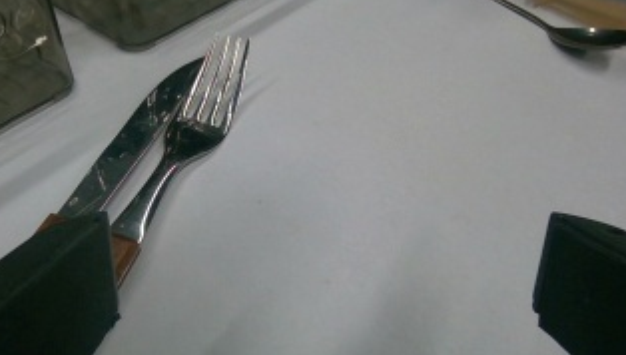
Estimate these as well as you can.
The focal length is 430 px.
larger camera distance the spot at pixel [493, 86] or the knife located at [132, 138] - The spot at pixel [493, 86]
closer to camera (the spot at pixel [232, 274] vs the fork located at [186, 126]) - The spot at pixel [232, 274]
depth of the spot at pixel [18, 2] - 14.6 centimeters
the spot at pixel [507, 344] range from camera - 14.4 centimeters
range the fork located at [186, 126] to the knife located at [132, 138] - 2.2 centimeters
nearer of the spot at pixel [56, 204] and the spot at pixel [449, 180] - The spot at pixel [56, 204]
